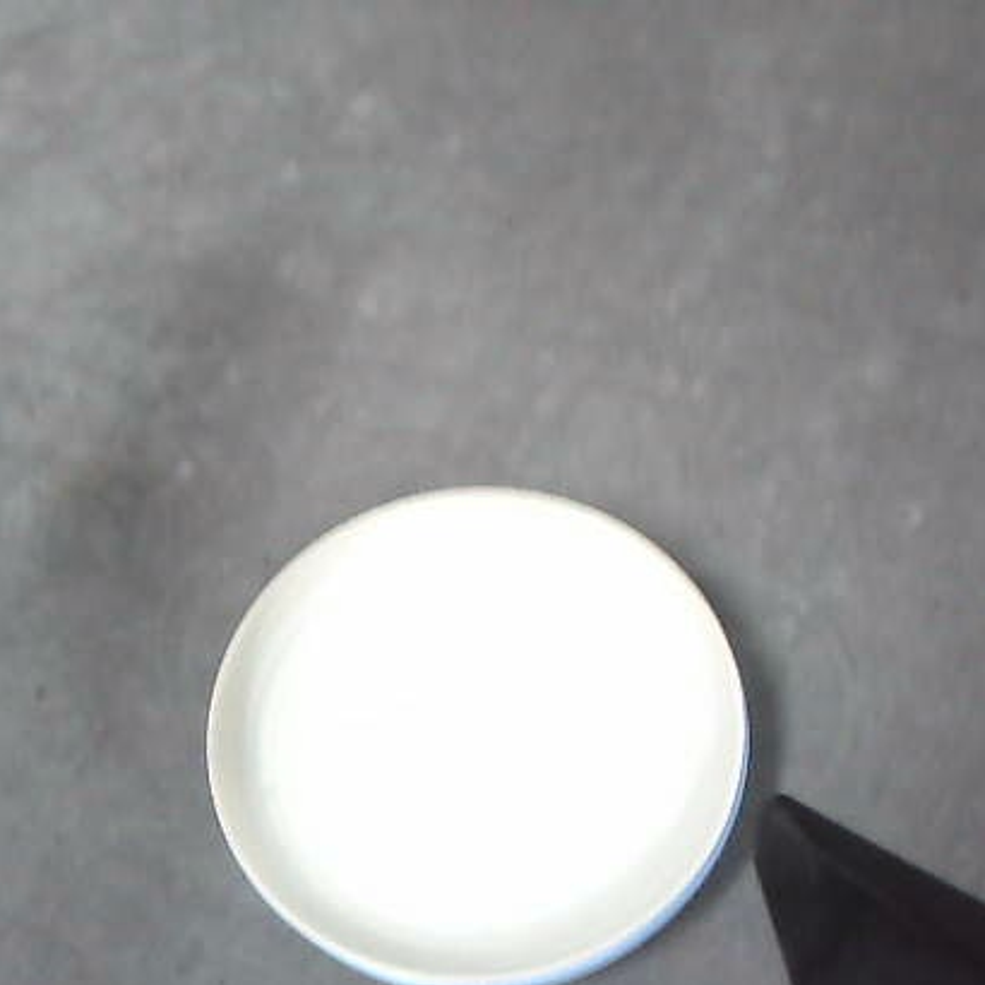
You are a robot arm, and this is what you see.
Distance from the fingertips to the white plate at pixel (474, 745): three hundred fourteen millimetres.
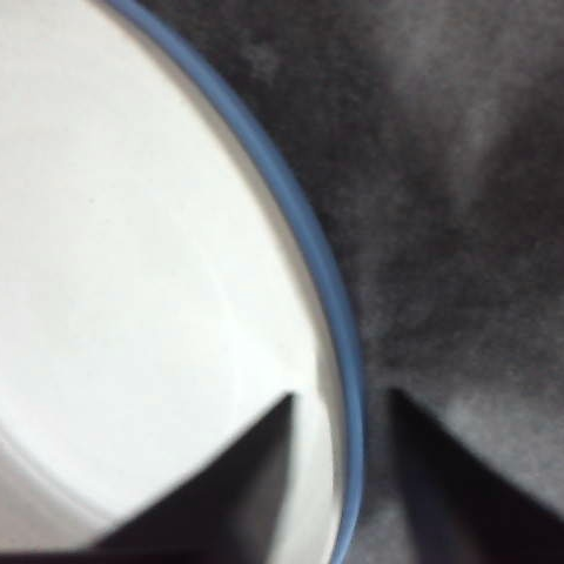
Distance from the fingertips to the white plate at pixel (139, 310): seventy-four millimetres.
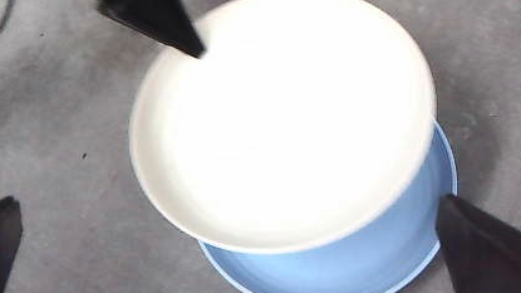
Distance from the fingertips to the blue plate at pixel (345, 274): three hundred six millimetres.
